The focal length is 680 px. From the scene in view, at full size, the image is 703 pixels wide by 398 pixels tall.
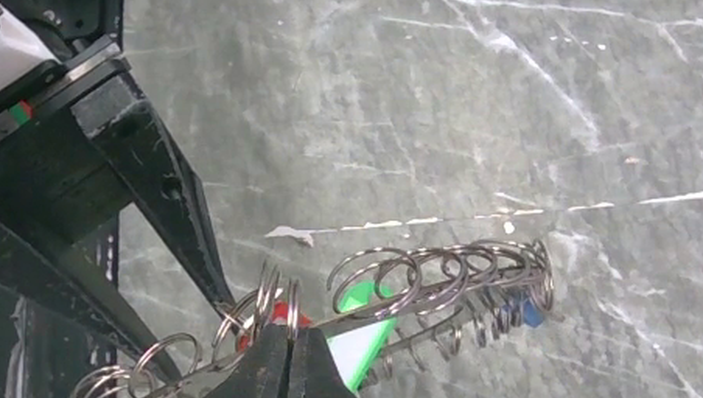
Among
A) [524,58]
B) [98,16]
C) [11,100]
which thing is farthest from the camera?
[98,16]

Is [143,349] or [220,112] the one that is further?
[220,112]

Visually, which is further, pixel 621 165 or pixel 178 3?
pixel 178 3

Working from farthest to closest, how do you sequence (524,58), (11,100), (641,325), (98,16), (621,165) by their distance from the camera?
1. (98,16)
2. (524,58)
3. (621,165)
4. (641,325)
5. (11,100)

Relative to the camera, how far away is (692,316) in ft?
1.257

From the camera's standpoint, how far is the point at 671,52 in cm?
42.7

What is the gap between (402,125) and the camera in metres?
0.441

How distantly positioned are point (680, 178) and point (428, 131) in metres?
0.150

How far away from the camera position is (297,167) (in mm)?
444

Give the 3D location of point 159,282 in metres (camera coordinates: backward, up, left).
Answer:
(-0.437, -0.055, 0.127)

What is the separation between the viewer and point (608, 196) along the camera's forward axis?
409 millimetres

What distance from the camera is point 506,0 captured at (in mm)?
453

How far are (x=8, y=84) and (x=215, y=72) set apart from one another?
0.278 meters

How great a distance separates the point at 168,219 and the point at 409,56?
0.843 feet

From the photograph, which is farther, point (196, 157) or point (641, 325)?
point (196, 157)

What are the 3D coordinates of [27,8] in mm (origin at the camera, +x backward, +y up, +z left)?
(-244, 69, 117)

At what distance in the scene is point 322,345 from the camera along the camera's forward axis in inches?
4.96

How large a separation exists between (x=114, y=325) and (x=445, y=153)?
249mm

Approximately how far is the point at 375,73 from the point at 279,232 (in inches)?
4.81

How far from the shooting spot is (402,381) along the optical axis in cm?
39.7

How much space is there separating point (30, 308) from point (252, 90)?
0.695 feet

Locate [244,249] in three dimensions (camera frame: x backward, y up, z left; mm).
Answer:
(-435, -33, 70)

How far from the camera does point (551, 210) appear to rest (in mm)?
411
